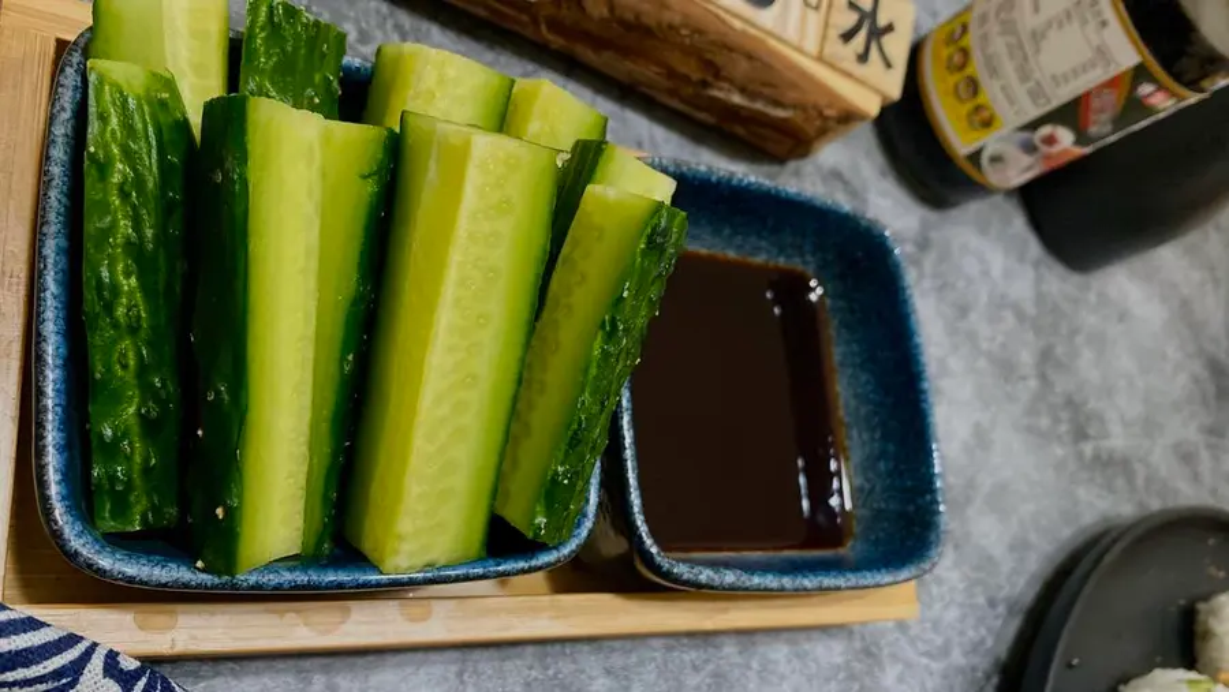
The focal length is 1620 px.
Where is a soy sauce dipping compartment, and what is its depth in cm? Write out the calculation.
Location: (851, 388)
Opposite edges: (769, 588), (806, 199)
Size in the image = √((806 - 769)² + (588 - 199)²) = 391 px
Physical size ≈ 11.3 cm
Depth = focal length · physical size / size in the image = 1620 · 11.3 / 391 = 46.8 cm
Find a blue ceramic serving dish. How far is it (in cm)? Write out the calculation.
Location: (71, 404)
Opposite edges: (38, 224), (346, 588)
Size in the image = √((346 - 38)² + (588 - 224)²) = 477 px
Physical size ≈ 9.6 cm
Depth = focal length · physical size / size in the image = 1620 · 9.6 / 477 = 32.6 cm
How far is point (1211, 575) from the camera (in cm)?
53.4
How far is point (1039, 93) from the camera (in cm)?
45.8
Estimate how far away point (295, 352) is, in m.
0.333
